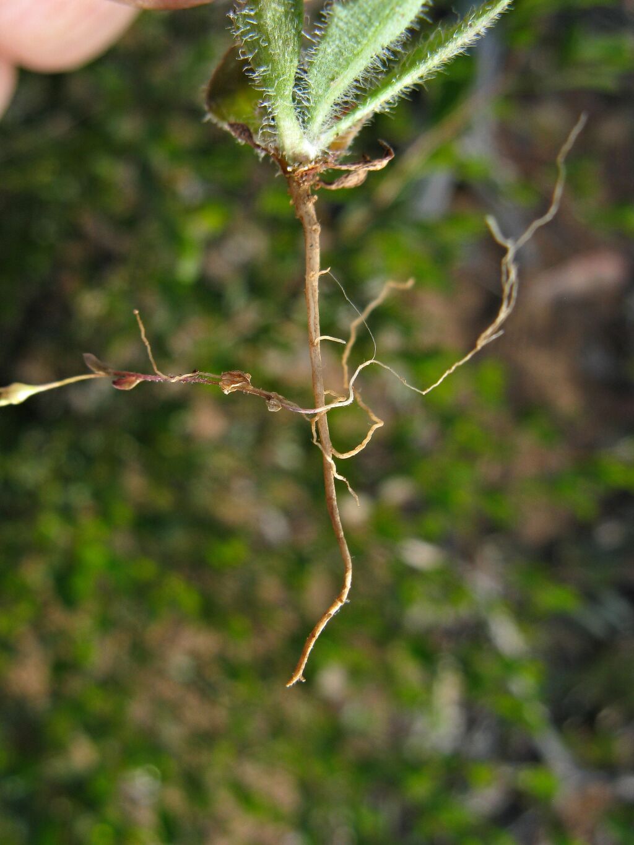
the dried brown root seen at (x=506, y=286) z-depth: 13.0cm
